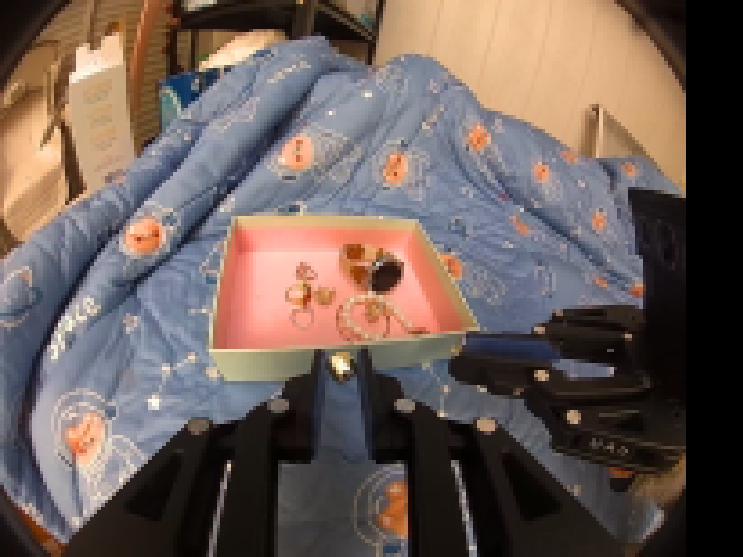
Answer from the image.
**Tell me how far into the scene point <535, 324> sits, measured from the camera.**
26.5 centimeters

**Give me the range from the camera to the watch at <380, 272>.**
24.1 centimeters

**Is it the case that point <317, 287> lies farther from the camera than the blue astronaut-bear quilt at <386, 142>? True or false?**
false

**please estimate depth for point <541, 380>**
8.3 centimeters

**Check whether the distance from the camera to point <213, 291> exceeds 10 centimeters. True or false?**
true

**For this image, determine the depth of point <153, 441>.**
12.1 centimeters

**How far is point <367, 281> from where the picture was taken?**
24.3 centimeters

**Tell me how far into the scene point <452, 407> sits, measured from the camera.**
18.8 centimeters

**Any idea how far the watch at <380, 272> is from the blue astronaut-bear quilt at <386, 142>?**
20.4 centimeters

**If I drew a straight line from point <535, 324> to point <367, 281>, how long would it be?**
22.9 centimeters

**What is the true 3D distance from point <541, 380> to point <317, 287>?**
20.5 centimeters

